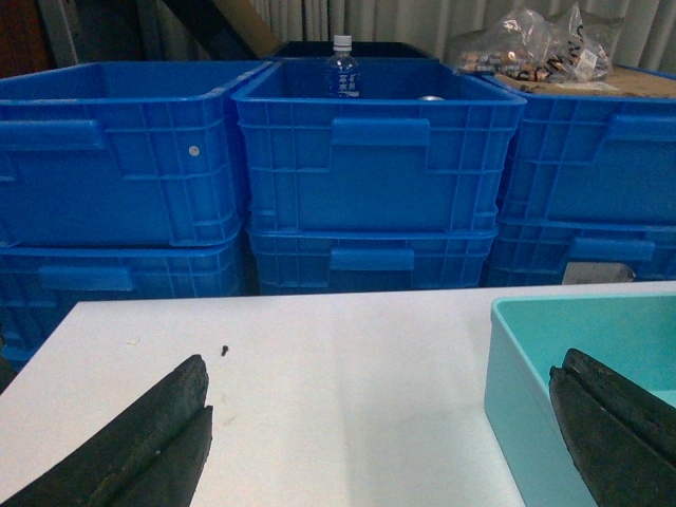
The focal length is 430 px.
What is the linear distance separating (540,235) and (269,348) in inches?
15.21

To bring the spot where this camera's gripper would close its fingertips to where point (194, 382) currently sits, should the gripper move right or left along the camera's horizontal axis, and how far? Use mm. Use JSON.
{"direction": "left", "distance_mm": 41}

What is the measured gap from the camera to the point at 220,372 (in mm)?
407

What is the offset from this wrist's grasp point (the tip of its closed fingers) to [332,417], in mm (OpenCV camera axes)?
(-20, 106, 262)

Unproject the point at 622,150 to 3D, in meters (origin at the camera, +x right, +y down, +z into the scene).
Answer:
(0.335, -0.139, 0.517)

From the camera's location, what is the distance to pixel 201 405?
9.7cm

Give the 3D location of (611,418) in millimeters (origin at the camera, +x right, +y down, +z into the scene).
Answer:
(52, 30, 84)

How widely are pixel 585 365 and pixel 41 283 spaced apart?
576 millimetres

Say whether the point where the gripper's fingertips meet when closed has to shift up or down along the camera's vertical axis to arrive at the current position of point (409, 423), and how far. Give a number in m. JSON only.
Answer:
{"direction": "down", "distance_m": 0.109}

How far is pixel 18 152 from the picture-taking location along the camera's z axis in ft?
1.413

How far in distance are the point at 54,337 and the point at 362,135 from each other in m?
0.383

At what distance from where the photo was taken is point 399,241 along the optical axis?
1.744ft

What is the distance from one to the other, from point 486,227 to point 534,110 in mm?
146

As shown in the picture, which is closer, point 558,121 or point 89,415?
point 89,415

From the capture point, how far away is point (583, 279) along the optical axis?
0.612m

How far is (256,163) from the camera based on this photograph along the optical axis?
1.597 feet

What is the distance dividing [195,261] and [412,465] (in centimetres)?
31.9

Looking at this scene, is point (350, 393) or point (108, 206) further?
point (108, 206)

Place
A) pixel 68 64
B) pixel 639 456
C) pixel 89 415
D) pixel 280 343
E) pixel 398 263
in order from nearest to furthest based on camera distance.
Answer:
pixel 639 456
pixel 89 415
pixel 280 343
pixel 398 263
pixel 68 64

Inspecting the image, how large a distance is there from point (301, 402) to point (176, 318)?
7.38 inches

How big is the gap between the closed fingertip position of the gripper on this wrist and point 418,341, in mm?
355

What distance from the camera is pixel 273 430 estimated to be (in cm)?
35.0

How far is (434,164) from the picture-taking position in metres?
0.486

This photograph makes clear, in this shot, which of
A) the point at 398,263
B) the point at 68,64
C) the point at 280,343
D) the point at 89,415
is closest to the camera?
the point at 89,415

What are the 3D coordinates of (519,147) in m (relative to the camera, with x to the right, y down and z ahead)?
(0.213, -0.144, 0.525)

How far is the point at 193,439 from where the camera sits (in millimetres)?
92

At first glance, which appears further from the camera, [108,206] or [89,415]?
[108,206]
